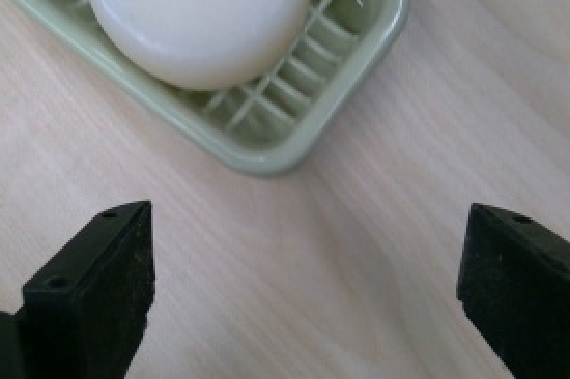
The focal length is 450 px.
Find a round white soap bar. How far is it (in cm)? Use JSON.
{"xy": [200, 7], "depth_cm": 11.9}
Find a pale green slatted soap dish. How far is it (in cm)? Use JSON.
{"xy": [258, 121], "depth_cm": 16.4}
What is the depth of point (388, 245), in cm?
17.4
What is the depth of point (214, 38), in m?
0.121
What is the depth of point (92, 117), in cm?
17.5
